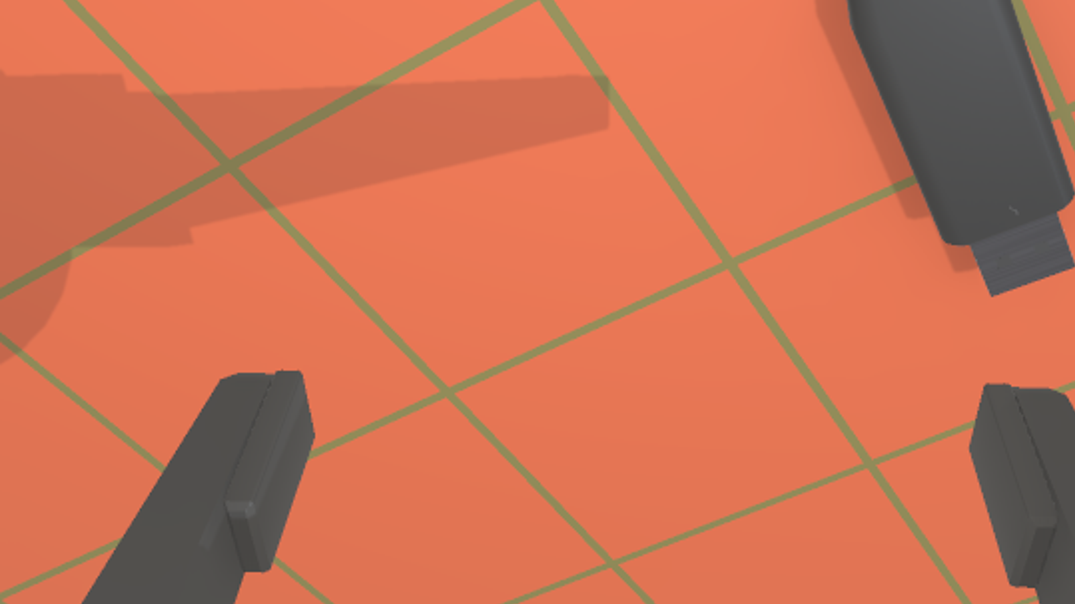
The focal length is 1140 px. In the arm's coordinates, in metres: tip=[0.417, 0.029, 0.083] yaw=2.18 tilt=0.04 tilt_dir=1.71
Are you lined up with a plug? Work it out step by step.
Plug: at (964, 100)
Going straight down, the gripper lands at: (631, 56)
Error right in the picture ~ 0.040 m
Error up in the picture ~ -0.001 m
Picture right, in the arm's axes = (cos(yaw), sin(yaw)) = (cos(2.18), sin(2.18)) = (-0.572, 0.820)
Picture up, in the arm's axes = (-sin(yaw), cos(yaw)) = (-0.820, -0.572)
Move = error right * picture right + error up * picture up = 0.040 * (-0.572, 0.820) + (-0.001) * (-0.820, -0.572) = (-0.022, 0.033) m
Goal = tip + move = (0.417, 0.029) + (-0.022, 0.033) = (0.395, 0.062) m
Distance to move = sqrt((-0.022)**2 + 0.033**2) = 0.040 m
Lined up (within 0.02 m)? 0.040 >= 0.02, so no
